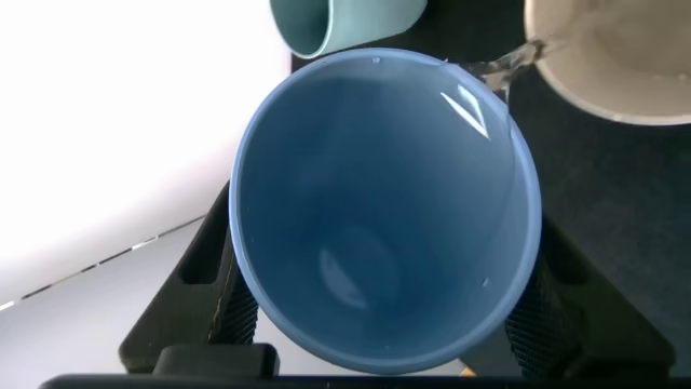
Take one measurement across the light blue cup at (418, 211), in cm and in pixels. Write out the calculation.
Actual size ≈ 6.7 cm
Edges: (230, 211), (541, 211)
Size in pixels = 541 - 230 = 311 px
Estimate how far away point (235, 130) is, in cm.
47.6
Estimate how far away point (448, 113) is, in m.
0.093
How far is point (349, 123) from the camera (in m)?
0.104
